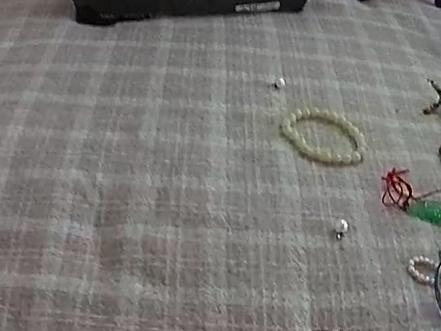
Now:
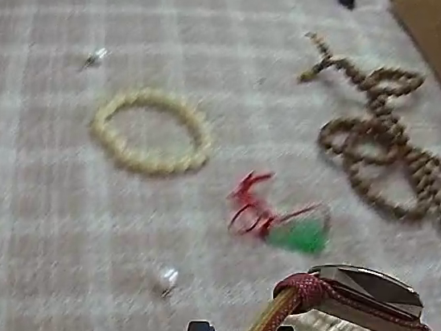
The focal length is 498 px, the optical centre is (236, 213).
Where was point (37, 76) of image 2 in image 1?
[235, 92]
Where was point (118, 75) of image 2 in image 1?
[295, 98]
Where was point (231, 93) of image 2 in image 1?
[376, 117]
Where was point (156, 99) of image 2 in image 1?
[324, 116]
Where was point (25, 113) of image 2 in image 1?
[229, 115]
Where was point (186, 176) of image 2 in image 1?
[349, 167]
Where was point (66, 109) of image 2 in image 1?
[260, 116]
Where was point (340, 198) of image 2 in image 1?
out of view
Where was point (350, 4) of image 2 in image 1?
out of view
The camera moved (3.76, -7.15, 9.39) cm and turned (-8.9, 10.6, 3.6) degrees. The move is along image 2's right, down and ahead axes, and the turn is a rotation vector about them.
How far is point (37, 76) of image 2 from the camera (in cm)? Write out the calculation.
Same point in image 1: (235, 92)
Lens distortion: too large to triangulate
Depth ≈ 26.2 cm
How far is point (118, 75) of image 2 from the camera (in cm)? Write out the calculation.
Same point in image 1: (295, 98)
Lens distortion: too large to triangulate
Depth ≈ 27.6 cm
